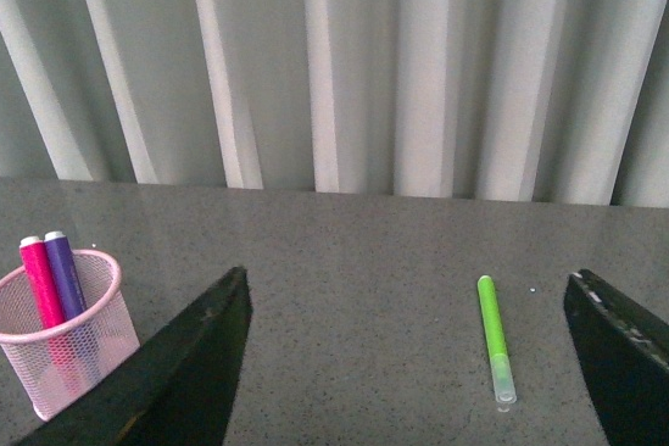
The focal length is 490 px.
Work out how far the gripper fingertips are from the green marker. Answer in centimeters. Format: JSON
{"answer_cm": 37.1}
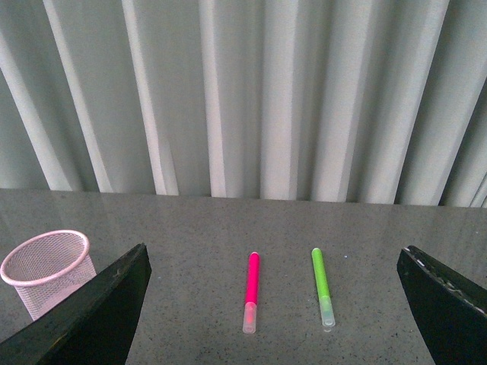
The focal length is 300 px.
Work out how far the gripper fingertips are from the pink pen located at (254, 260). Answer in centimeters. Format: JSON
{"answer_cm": 37.8}
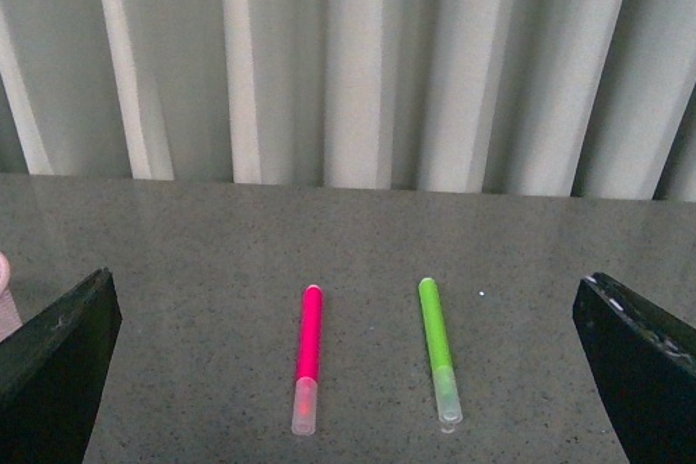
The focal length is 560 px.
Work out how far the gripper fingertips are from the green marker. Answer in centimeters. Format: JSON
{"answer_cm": 36.8}
